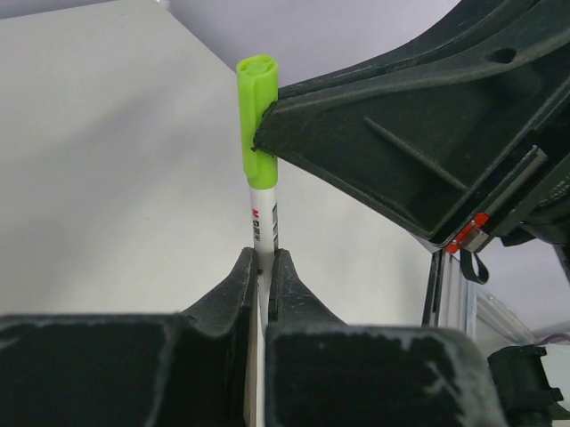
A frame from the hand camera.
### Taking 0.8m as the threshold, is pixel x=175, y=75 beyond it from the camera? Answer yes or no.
No

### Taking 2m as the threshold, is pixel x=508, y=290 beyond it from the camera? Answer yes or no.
No

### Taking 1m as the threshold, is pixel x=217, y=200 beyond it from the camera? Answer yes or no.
No

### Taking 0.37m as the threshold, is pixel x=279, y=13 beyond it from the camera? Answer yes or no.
Yes

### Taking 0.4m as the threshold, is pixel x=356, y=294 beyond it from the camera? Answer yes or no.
Yes

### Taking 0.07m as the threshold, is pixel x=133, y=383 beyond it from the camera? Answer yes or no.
No

